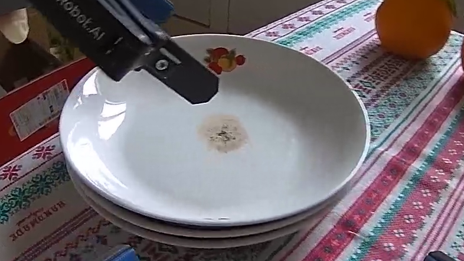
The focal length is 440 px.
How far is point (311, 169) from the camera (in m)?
0.265
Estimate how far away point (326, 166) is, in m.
0.258
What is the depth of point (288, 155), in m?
0.279
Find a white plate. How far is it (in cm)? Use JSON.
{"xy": [281, 136], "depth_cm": 29.2}
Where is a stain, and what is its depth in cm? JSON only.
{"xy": [222, 133], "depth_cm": 28.6}
